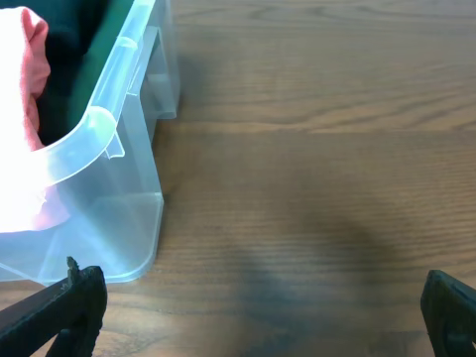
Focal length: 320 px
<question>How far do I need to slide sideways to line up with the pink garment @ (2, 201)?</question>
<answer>Left 4.4 inches</answer>
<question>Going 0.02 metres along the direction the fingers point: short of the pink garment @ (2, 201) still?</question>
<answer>Yes</answer>
